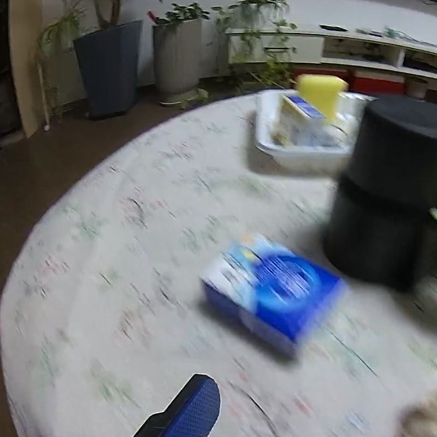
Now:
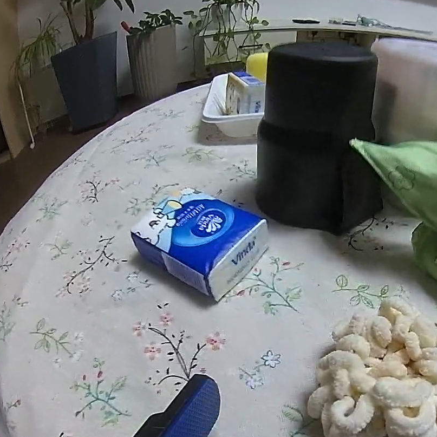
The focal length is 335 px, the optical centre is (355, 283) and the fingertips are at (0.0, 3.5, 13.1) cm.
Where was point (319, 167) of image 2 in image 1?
[396, 231]
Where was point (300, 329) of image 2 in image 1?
[381, 394]
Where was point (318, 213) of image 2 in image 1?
[389, 273]
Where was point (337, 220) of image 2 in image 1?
[406, 282]
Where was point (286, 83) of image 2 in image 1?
[376, 149]
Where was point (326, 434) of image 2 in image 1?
out of view
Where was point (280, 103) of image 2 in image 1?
[368, 167]
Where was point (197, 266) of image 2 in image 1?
[282, 328]
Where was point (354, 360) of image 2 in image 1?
out of view
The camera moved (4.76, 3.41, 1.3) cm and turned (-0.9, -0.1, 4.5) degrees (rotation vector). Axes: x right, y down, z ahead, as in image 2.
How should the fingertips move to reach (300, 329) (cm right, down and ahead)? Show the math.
In image 1: (381, 394)
Lens distortion: small
With the camera's turn undone = (381, 394) rotated by (0.9, 0.1, -4.5) degrees = (390, 386)
Parallax in x = 390 − 300 = 90 px
Pixels from centre = 390 − 355 = 35 px
Depth = (focal length × move right − pixels from centre × move ahead) ÷ parallax = (335 × 4.76 − 35 × 1.3) ÷ 90 = (1594.6 − 45.5) ÷ 90 = 1549.1 ÷ 90 = 17.2 cm
Right of the camera = (x − centre x) × depth ÷ focal length = (300 − 355) × 17.2 ÷ 335 = -2.8 cm
Down from the camera = (y − centre y) × depth ÷ focal length = (329 − 283) × 17.2 ÷ 335 = 2.4 cm
From the fingertips = (right, down, depth) − fingertips = (-2.8, 2.4, 17.2) − (0.0, 3.5, 13.1) = (-2.8, -1.1, 4.1) cm
If I closed now, would that point be between the fingertips? no
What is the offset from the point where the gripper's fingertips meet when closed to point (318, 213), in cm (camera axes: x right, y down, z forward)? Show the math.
In image 1: (389, 273)
Lens distortion: small
With the camera's turn undone = (389, 273) rotated by (0.9, 0.1, -4.5) degrees = (389, 265)
Parallax in x = 389 − 318 = 71 px
Pixels from centre = 389 − 355 = 34 px
Depth = (focal length × move right − pixels from centre × move ahead) ÷ parallax = (335 × 4.76 − 34 × 1.3) ÷ 71 = (1594.6 − 44.2) ÷ 71 = 1550.4 ÷ 71 = 21.8 cm
Right of the camera = (x − centre x) × depth ÷ focal length = (318 − 355) × 21.8 ÷ 335 = -2.4 cm
Down from the camera = (y − centre y) × depth ÷ focal length = (213 − 283) × 21.8 ÷ 335 = -4.6 cm
From the fingertips = (right, down, depth) − fingertips = (-2.4, -4.6, 21.8) − (0.0, 3.5, 13.1) = (-2.4, -8.1, 8.7) cm
If I closed now, would that point be between the fingertips? no
